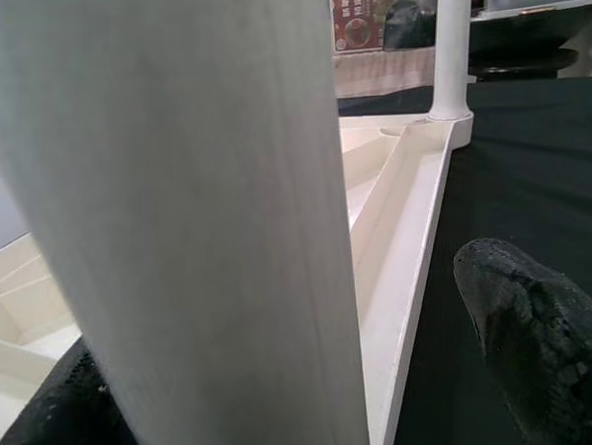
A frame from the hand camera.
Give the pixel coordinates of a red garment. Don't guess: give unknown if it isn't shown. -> unknown
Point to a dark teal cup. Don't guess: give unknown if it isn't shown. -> unknown
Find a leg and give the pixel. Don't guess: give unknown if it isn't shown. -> 190,216
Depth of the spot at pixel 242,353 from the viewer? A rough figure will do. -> 59mm
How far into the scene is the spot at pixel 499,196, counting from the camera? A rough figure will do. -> 317mm
